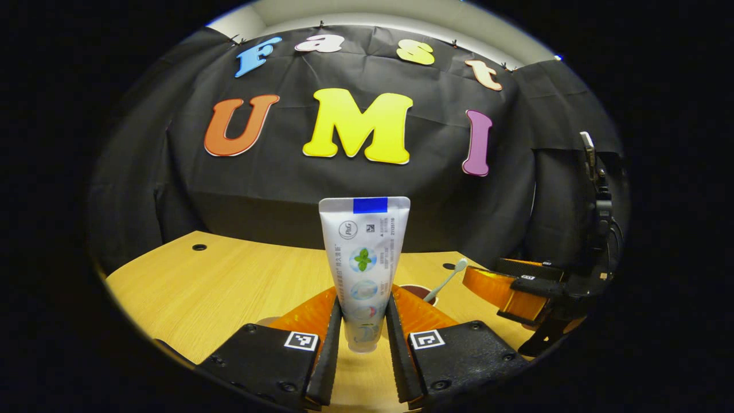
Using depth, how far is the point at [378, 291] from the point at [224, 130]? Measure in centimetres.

It's about 72.5 cm.

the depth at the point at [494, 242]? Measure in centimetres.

Approximately 68.9 cm.

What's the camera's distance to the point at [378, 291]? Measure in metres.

Approximately 0.098 m.

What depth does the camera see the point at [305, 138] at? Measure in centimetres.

Maybe 52.3 cm.

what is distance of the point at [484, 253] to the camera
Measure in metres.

The camera is 0.687 m from the point at [484, 253].

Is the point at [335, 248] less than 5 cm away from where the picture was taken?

No

